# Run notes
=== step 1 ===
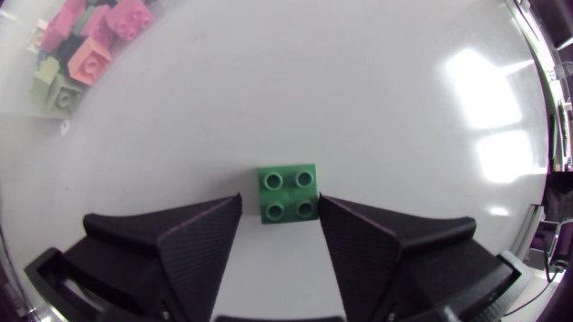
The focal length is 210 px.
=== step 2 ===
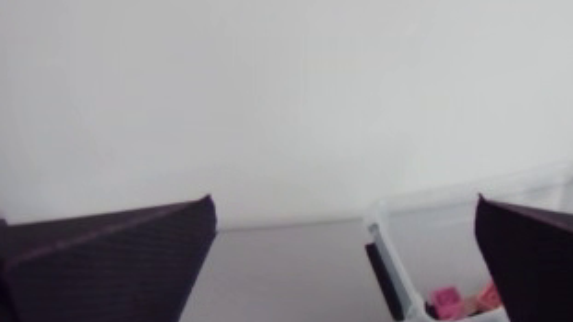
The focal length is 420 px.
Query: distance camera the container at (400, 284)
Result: 0.316m.
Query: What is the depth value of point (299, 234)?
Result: 0.683m.
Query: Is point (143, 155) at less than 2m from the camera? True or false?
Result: True.
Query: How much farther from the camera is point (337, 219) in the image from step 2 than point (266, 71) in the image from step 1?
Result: 0.586m.
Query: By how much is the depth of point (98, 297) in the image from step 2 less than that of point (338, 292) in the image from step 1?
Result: 0.066m.
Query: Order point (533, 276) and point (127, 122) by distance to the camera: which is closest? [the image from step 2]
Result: Point (533, 276).
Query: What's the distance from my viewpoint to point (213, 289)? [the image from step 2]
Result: 0.582m.
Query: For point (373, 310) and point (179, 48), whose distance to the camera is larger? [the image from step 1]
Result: Point (179, 48).
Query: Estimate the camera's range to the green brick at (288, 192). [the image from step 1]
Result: 0.103m.
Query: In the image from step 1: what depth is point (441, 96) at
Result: 0.138m.
